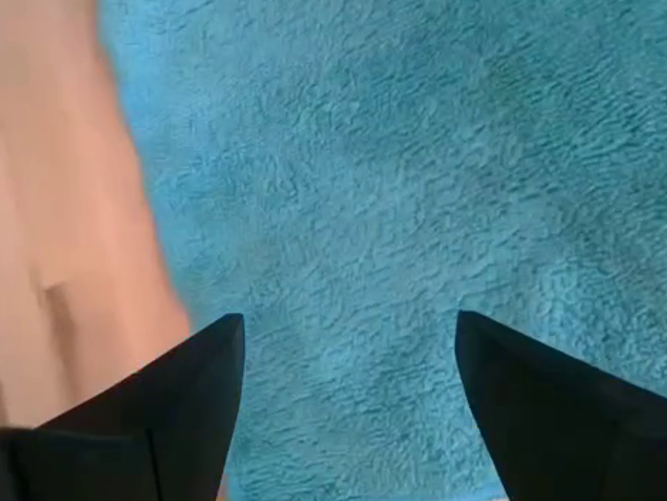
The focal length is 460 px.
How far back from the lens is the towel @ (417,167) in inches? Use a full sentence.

The towel @ (417,167) has a depth from the camera of 6.3in.

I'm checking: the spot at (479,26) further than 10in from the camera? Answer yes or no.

No

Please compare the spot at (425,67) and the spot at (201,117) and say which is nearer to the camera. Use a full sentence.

Measured from the camera, the closer of the spot at (425,67) and the spot at (201,117) is the spot at (425,67).

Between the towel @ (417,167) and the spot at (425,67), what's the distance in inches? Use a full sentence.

From the towel @ (417,167) to the spot at (425,67) it is 1.4in.

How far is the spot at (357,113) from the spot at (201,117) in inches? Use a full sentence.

From the spot at (357,113) to the spot at (201,117) it is 2.6in.

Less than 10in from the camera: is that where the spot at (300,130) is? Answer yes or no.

Yes

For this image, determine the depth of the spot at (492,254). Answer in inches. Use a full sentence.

The spot at (492,254) is at a depth of 6.0in.

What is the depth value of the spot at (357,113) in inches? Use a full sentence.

From the viewpoint of this photo, the spot at (357,113) is 6.6in away.

